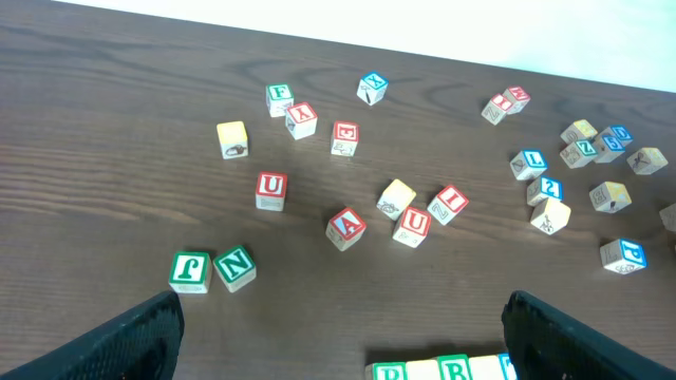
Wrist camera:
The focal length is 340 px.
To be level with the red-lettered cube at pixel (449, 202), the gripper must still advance 284 millimeters.
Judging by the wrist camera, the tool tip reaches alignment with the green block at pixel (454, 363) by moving down.
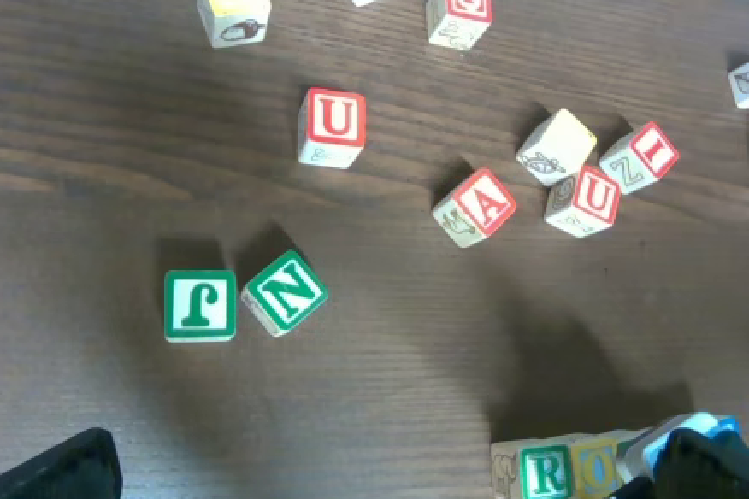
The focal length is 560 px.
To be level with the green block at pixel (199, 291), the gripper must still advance 147 millimeters.
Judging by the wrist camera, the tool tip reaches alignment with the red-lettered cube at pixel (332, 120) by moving up.
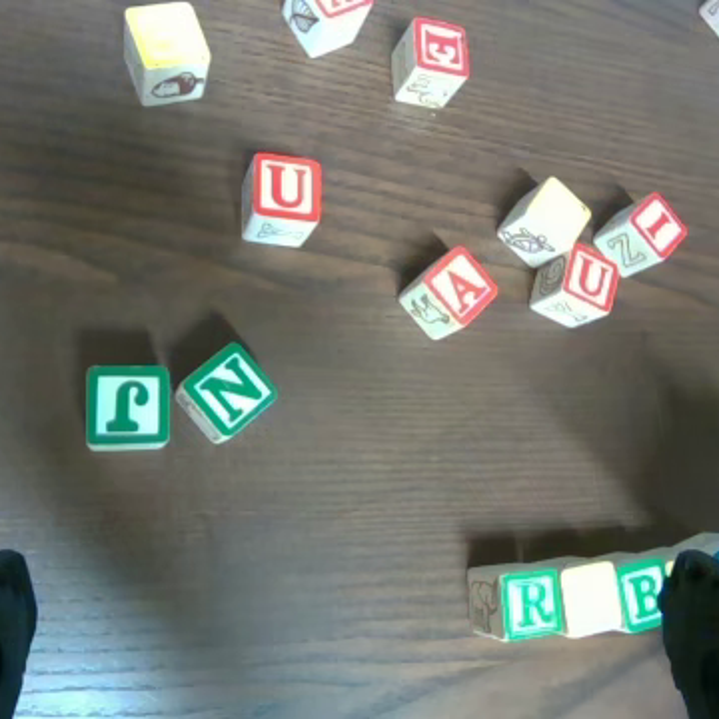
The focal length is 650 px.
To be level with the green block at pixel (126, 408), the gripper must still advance 143 millimeters.
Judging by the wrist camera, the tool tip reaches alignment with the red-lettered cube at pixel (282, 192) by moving up.
